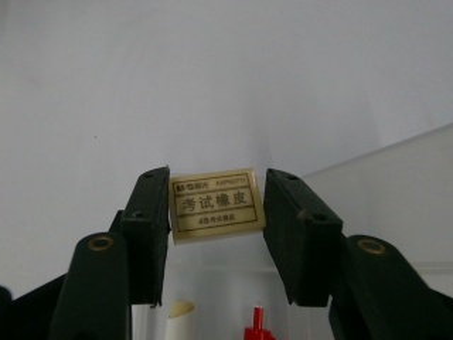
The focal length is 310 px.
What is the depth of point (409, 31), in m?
0.201
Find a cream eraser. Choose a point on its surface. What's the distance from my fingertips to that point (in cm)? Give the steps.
Where the fingertips would meet: pixel (210, 193), depth ≈ 11.2 cm
Cream eraser: pixel (217, 208), depth ≈ 8.8 cm
Ahead = object depth − fingertip depth = 8.8 − 11.2 = -2.4 cm
Right of the fingertips ≈ 0.0 cm
Down from the fingertips ≈ 0.3 cm
Straight-line distance = √(ahead² + right² + down²) = √((-2.4)² + 0.0² + 0.3²) = 2.4 cm
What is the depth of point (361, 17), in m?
0.205
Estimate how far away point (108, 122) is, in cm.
17.8
